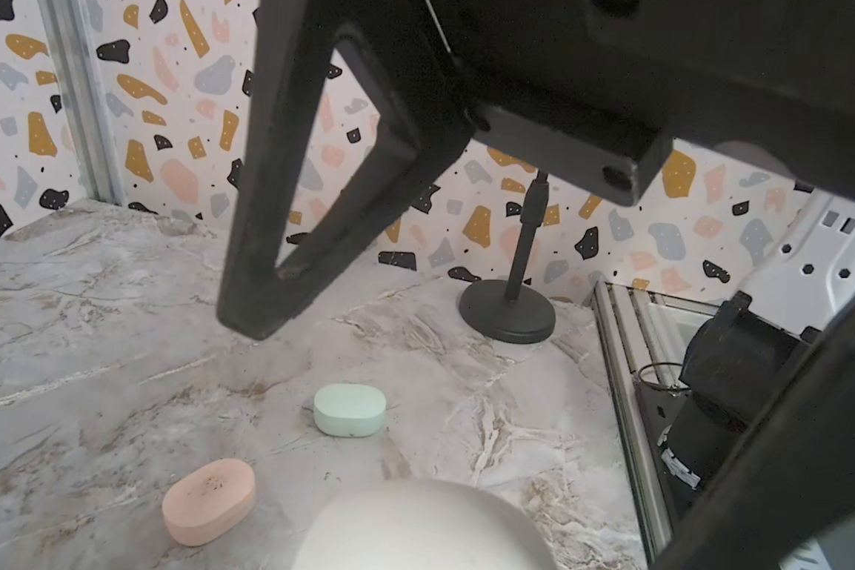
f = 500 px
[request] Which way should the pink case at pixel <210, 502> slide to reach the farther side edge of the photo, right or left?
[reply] right
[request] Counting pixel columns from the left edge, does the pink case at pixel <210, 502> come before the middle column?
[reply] yes
